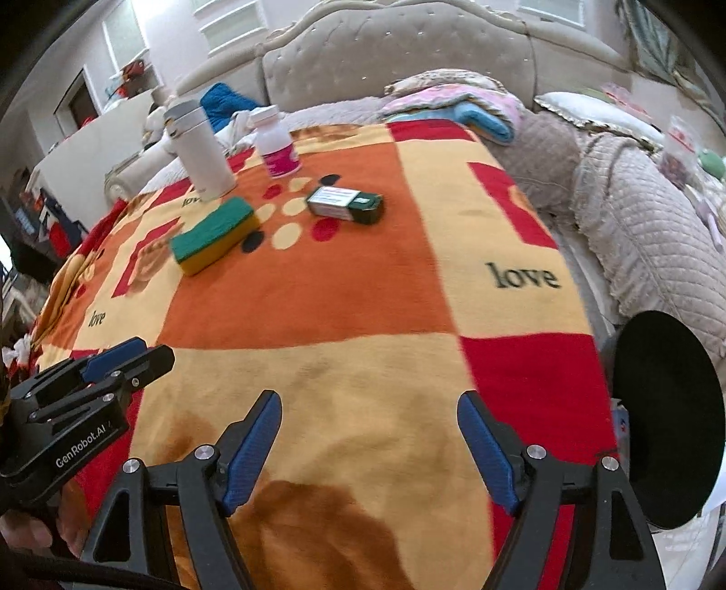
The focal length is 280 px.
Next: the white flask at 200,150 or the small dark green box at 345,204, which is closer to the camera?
The small dark green box is nearer the lens.
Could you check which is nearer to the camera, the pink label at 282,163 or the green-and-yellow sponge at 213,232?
Looks like the green-and-yellow sponge.
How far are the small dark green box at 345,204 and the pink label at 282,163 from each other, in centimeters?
That's roughly 18.2 centimeters.
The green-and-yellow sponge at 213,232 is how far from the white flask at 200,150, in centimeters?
approx 17.7 centimeters
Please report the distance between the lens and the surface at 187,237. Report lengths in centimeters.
It's about 24.9 centimeters away.
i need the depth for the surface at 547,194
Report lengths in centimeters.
The surface at 547,194 sits about 82.8 centimeters away.
